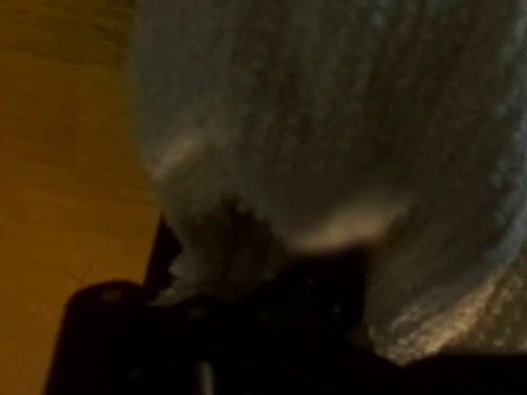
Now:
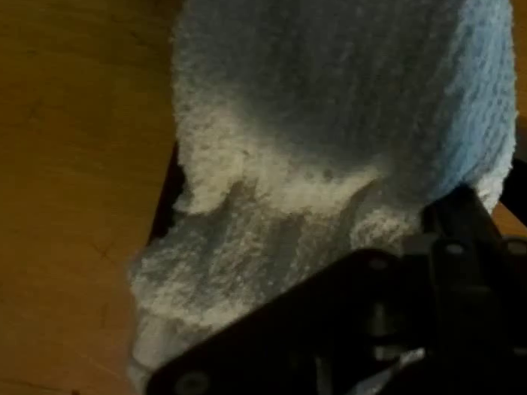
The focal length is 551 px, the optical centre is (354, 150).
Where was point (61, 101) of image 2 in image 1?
[16, 110]
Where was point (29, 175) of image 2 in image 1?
out of view
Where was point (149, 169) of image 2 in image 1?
[128, 185]
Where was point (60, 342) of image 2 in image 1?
[37, 380]
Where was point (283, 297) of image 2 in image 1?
on the gripper
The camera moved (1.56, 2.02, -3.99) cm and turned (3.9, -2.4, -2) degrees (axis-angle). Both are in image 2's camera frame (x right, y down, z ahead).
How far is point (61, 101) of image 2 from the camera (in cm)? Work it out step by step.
Match in image 1: (16, 110)
Lens distortion: small
Without the rotation = (16, 110) rotated by (-3.9, 2.4, 2) degrees = (49, 137)
Disparity in y = 137 - 101 = 36 px
Pixels from centre = 137 - 150 = -13 px
Depth = (focal length * move down - pixels from centre * move ahead) / disparity = (551 * 2.02 - (-13) * (-3.99)) / 36 = (1113.02 - 51.87) / 36 = 1061.15 / 36 = 29.5 cm
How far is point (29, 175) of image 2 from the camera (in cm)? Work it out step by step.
Match in image 1: out of view, so can't triangulate
Depth by eye ~ 30.0 cm
